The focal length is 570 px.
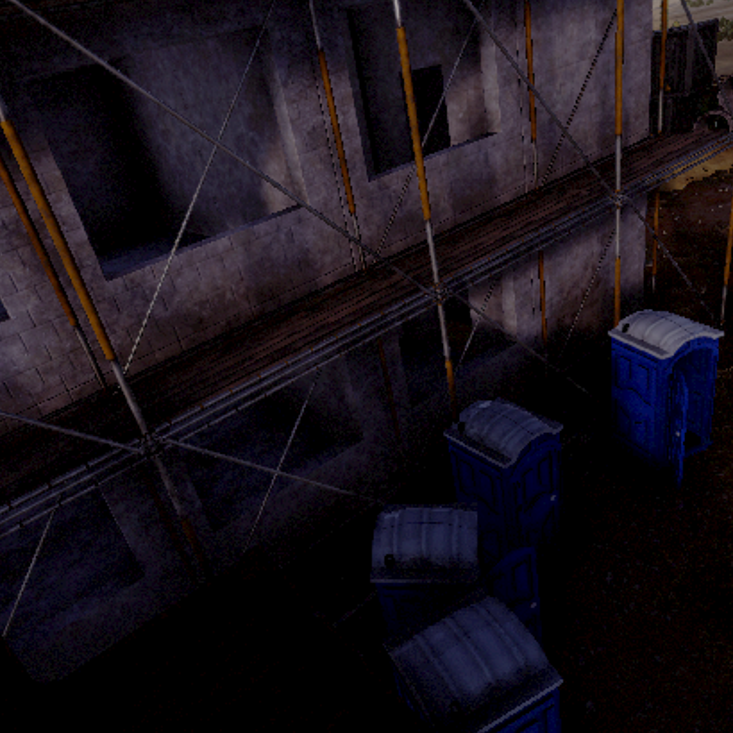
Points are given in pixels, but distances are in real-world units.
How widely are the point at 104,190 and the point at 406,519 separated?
37.1ft

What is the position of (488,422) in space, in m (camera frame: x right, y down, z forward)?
(1.63, 0.77, 7.98)

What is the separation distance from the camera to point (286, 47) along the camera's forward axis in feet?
23.3

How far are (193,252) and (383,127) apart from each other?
7.11 m

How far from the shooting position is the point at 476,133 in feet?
35.2

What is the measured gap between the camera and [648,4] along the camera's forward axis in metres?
11.4

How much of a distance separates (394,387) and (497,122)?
4.77 meters

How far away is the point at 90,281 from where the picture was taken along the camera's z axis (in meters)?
6.34

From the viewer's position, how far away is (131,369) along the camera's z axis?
691 centimetres

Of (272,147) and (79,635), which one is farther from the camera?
(272,147)

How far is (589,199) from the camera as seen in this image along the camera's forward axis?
9.41 meters

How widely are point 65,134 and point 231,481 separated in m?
8.76

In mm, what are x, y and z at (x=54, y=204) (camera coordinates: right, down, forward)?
(-3376, -1739, 5918)

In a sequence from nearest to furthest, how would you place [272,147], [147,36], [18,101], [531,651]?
[531,651] < [18,101] < [147,36] < [272,147]

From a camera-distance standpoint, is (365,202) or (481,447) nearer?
(481,447)

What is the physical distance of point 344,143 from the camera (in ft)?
26.2

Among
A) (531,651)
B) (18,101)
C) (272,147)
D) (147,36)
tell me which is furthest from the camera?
(272,147)

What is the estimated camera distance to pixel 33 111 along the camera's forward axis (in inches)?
220

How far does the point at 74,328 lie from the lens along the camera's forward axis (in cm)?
613

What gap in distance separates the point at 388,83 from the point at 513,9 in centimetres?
316

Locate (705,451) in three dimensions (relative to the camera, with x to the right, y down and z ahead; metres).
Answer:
(5.74, 1.46, 10.29)

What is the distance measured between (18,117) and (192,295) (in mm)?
2629

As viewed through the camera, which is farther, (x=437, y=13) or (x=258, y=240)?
(x=437, y=13)
